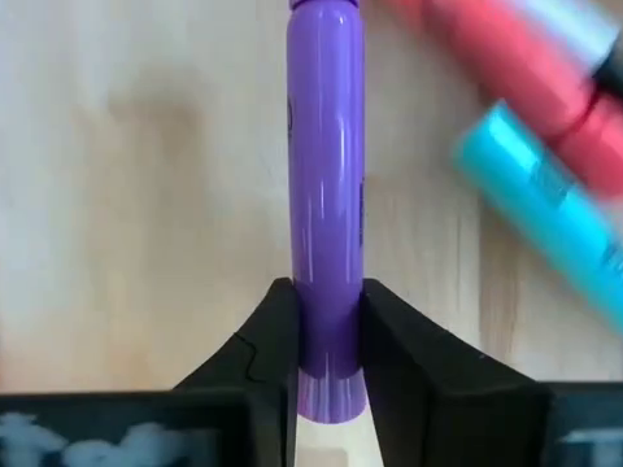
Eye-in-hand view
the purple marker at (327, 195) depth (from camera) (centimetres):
8.9
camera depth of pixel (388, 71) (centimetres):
12.8
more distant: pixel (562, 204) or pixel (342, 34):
pixel (562, 204)
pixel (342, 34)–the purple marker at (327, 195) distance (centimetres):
3.3
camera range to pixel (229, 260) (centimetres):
14.3
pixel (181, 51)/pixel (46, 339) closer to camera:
pixel (181, 51)
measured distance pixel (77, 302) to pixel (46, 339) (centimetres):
2.1
